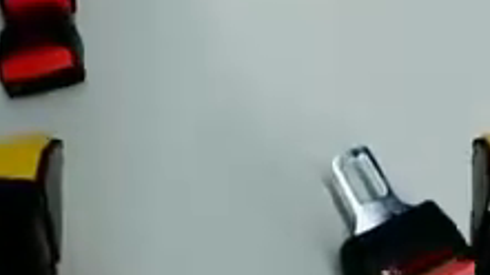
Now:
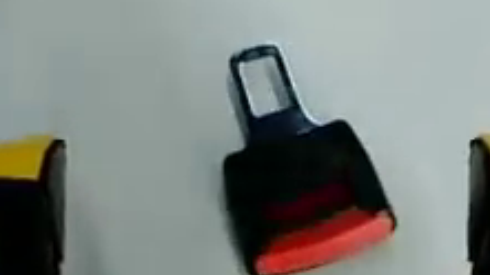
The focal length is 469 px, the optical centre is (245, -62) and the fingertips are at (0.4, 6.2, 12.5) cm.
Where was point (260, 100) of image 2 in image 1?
[359, 190]
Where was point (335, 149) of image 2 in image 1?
[431, 222]
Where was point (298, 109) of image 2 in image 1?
[392, 195]
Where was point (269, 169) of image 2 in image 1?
[383, 243]
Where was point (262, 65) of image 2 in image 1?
[356, 162]
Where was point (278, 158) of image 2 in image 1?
[386, 234]
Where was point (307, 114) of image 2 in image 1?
[399, 198]
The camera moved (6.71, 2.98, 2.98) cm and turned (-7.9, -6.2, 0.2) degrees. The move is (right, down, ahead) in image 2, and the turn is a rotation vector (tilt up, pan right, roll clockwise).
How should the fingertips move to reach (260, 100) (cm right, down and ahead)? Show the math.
Same point in image 1: (359, 190)
Lens distortion: too large to triangulate
Depth by eye ≈ 16.9 cm
Right of the camera ≈ 0.6 cm
Down from the camera ≈ 6.1 cm
Offset = (right, down, depth) − fingertips = (0.6, 6.1, 16.9) − (0.4, 6.2, 12.5) = (0.2, -0.1, 4.4) cm
Between the fingers? no
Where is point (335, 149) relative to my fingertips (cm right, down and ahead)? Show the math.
Same point in image 1: (431, 222)
Lens distortion: too large to triangulate
Depth by eye ≈ 13.6 cm
Right of the camera ≈ 2.9 cm
Down from the camera ≈ 6.7 cm
Offset = (right, down, depth) − fingertips = (2.9, 6.7, 13.6) − (0.4, 6.2, 12.5) = (2.5, 0.5, 1.1) cm
Between the fingers? maybe
